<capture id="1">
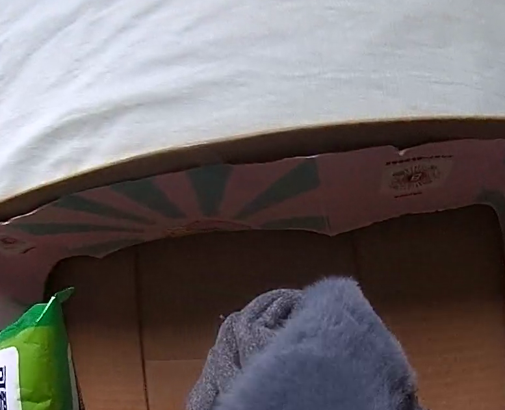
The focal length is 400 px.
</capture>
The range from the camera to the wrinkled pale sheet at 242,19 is 9.7 in.
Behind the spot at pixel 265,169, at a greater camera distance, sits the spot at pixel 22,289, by 3.2 in.
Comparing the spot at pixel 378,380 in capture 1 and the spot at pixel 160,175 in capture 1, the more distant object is the spot at pixel 160,175 in capture 1.
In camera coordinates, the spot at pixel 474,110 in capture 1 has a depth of 7.5 in.
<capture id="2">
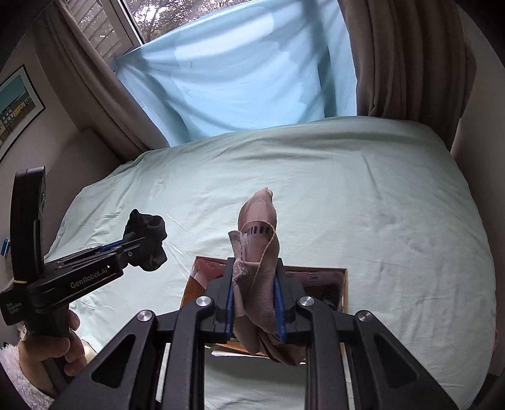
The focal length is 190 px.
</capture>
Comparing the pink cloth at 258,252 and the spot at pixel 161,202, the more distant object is the spot at pixel 161,202.
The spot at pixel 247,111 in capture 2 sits 33.6 in from the camera.
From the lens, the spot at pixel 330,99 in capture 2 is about 29.0 in away.
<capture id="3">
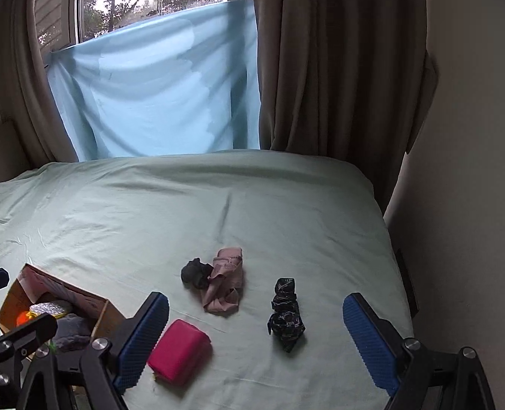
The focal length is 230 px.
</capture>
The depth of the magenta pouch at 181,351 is 10.2 in.
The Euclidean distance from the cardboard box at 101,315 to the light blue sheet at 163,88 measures 33.7 in.
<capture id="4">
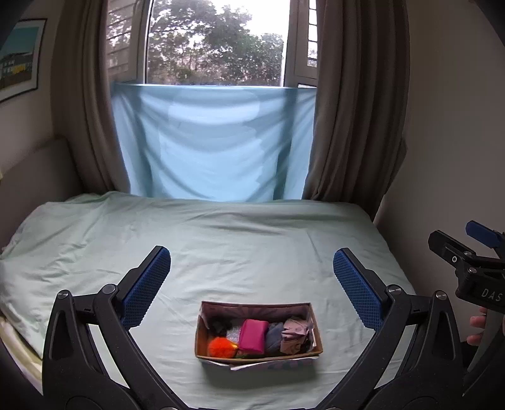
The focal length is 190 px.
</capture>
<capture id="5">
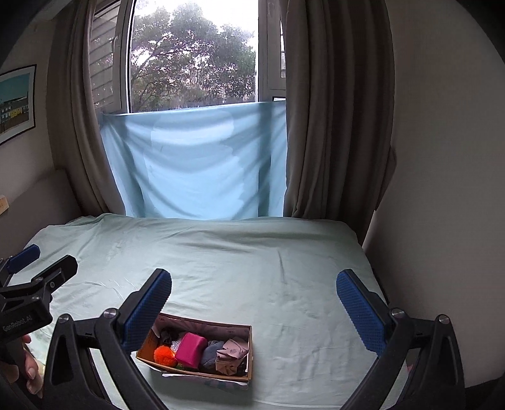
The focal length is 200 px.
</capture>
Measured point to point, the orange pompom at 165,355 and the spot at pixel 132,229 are 28.2 in apart.
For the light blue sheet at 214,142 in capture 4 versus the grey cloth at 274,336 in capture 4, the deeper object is the light blue sheet.
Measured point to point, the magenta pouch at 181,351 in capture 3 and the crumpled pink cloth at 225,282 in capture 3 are 5.3 in apart.
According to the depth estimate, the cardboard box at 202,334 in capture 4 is 15.3 in from the camera.
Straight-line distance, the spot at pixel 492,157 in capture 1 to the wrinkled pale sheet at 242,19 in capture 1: 7.3 in.
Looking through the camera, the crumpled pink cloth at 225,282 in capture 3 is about 14.2 in away.
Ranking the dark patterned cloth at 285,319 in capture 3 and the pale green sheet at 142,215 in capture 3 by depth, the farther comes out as the pale green sheet.
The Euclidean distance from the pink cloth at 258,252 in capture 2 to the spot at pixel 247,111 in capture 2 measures 35.9 in.
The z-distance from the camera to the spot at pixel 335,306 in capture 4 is 20.6 in.
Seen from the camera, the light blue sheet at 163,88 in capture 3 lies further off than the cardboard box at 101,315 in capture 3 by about 22.1 in.
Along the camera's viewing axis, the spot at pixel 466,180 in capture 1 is 5.7 in out.
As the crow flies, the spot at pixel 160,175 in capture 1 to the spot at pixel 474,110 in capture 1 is 6.4 in.
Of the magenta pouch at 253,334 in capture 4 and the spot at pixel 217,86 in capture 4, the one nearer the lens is the magenta pouch at 253,334 in capture 4.
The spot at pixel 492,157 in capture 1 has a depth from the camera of 4.8 in.
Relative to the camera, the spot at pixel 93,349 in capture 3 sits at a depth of 2.3 in.
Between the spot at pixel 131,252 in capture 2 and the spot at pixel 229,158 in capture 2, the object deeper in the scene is the spot at pixel 229,158 in capture 2.
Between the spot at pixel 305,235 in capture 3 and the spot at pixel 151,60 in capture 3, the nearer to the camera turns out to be the spot at pixel 305,235 in capture 3.
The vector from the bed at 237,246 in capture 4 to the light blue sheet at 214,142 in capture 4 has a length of 22.3 in.
